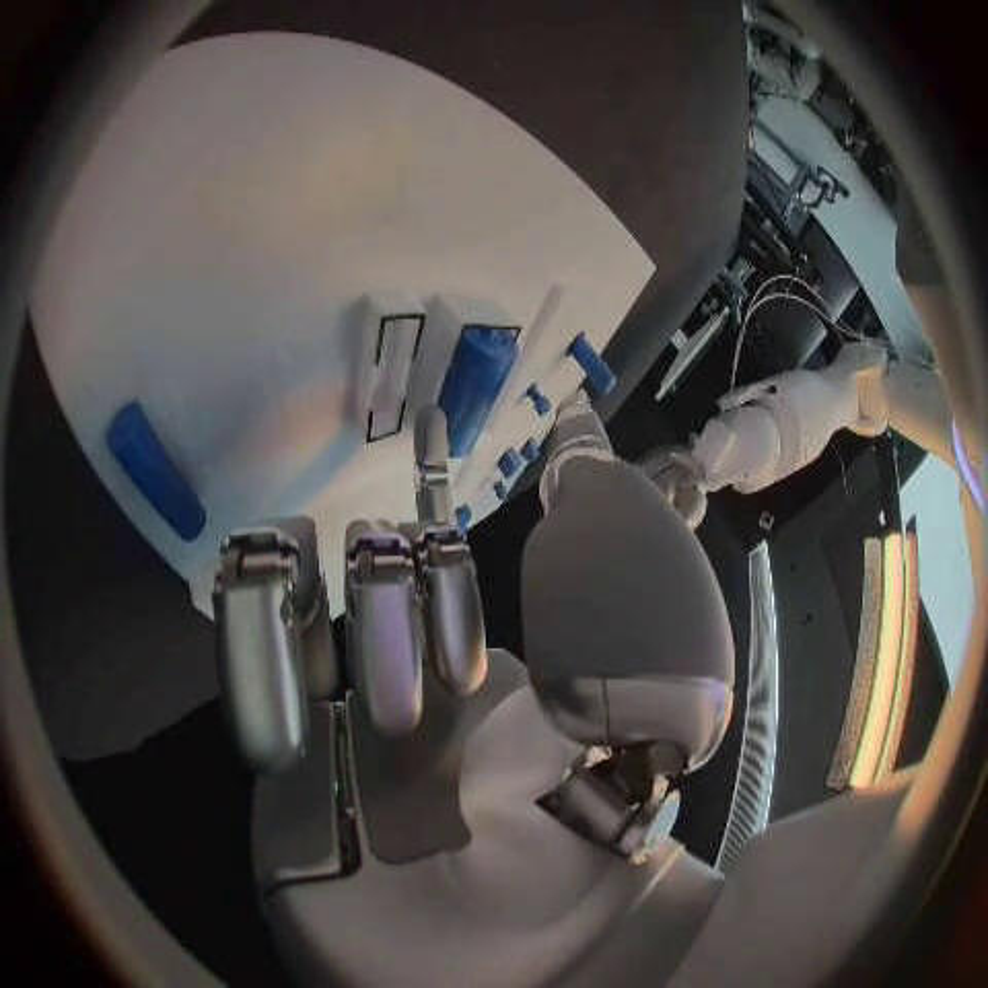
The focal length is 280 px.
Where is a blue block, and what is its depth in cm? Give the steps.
Pixel: (480, 385)
Edges: (444, 378), (496, 398)
Size in the image = √((496 - 444)² + (398 - 378)²) = 56 px
Physical size ≈ 2.7 cm
Distance = focal length · physical size / size in the image = 280 · 2.7 / 56 = 13.5 cm
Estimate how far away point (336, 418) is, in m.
0.119
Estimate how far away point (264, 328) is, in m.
0.068
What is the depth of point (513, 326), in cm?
12.8
